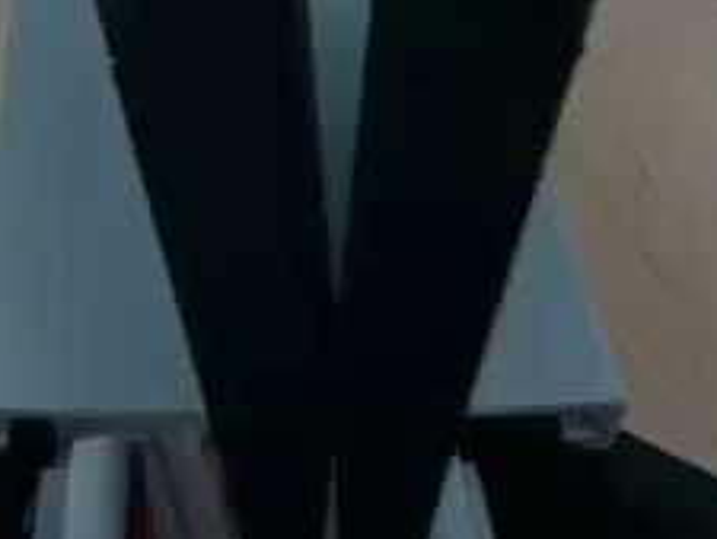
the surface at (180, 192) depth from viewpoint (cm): 6.1
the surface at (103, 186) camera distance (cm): 9.2
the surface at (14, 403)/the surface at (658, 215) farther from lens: surface at (658, 215)
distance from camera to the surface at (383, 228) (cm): 6.3
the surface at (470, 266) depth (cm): 6.4
